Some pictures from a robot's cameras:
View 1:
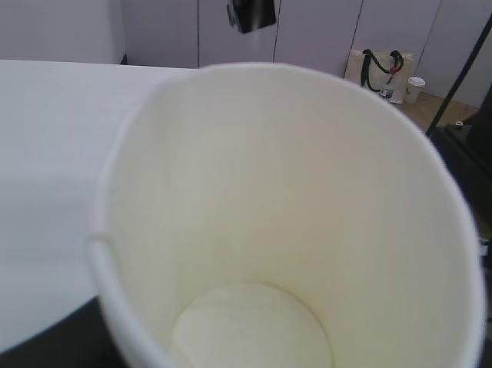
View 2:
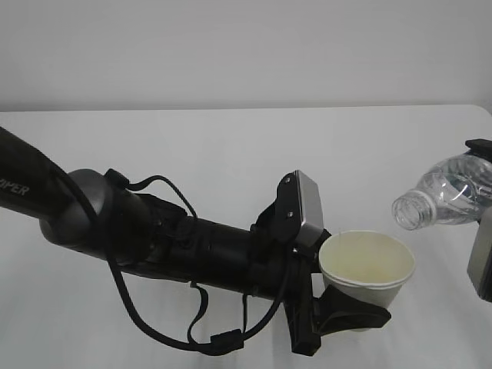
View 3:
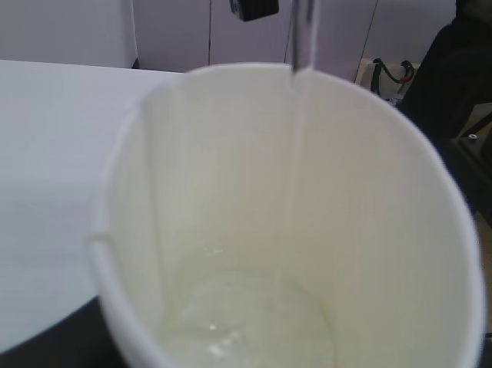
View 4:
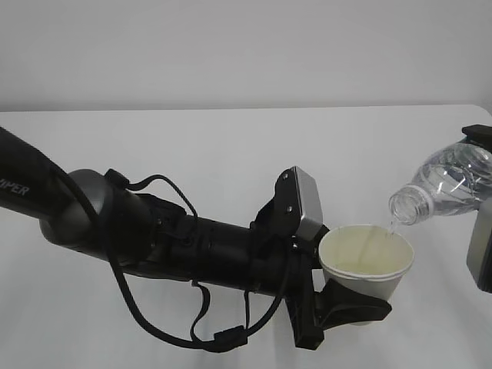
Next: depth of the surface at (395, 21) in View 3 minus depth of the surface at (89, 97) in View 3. It's 6.1 ft deeper.
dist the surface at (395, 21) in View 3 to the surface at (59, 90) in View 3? About 7.5 ft, straight-line.
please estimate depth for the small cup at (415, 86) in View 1 7.8 ft or so.
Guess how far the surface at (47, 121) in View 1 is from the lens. Around 1.1 ft.
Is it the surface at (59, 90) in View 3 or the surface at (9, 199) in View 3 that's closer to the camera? The surface at (9, 199) in View 3 is closest.
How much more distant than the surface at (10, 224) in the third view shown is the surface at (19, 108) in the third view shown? It's 0.4 ft farther away.
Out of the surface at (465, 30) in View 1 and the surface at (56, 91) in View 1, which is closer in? Looks like the surface at (56, 91) in View 1.
